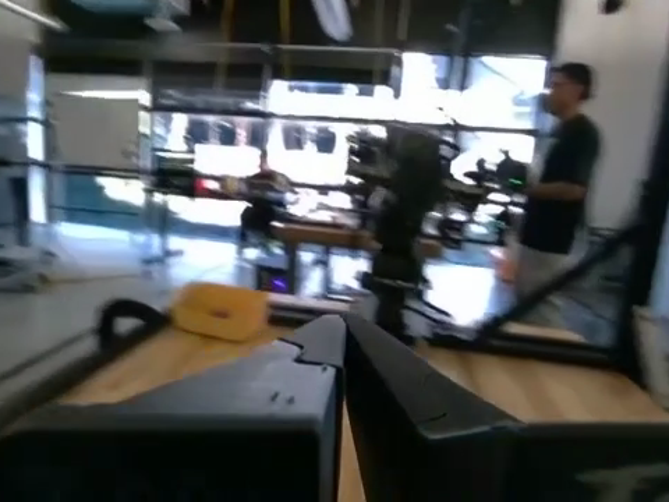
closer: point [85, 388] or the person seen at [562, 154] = point [85, 388]
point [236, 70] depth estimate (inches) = 170
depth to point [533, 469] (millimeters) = 36
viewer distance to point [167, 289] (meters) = 3.78
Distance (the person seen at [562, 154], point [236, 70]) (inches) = 125
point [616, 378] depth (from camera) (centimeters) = 71
